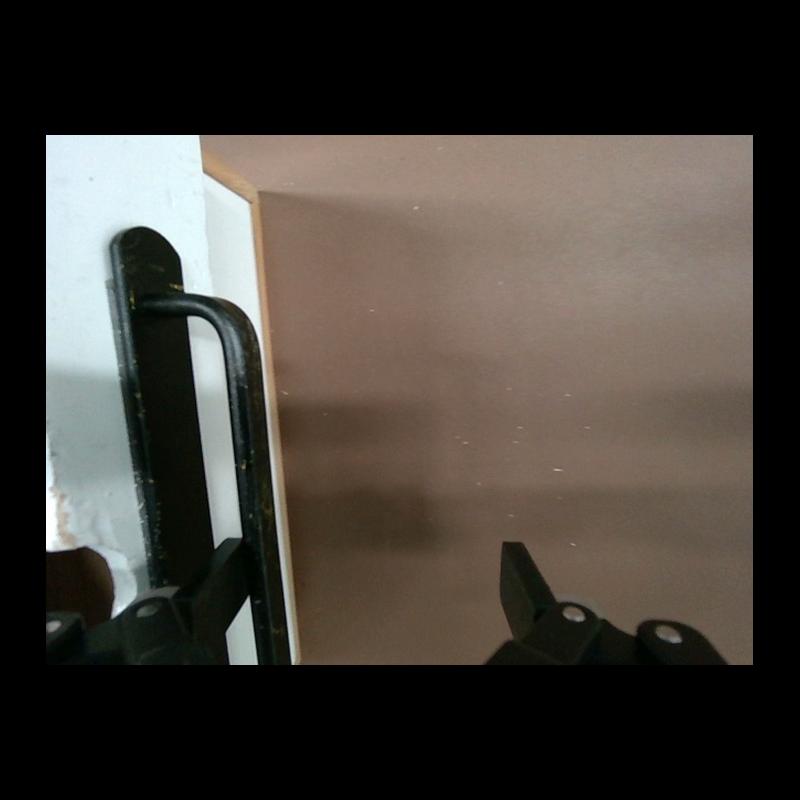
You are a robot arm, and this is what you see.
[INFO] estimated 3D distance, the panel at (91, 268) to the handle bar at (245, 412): 6 cm
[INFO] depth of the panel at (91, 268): 13 cm
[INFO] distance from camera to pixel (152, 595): 12 cm
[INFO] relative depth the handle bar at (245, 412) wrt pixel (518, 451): -15 cm
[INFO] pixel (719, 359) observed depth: 26 cm
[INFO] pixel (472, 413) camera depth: 28 cm
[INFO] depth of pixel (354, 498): 31 cm
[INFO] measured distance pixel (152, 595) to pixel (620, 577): 28 cm
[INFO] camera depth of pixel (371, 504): 30 cm
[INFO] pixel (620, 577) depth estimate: 28 cm
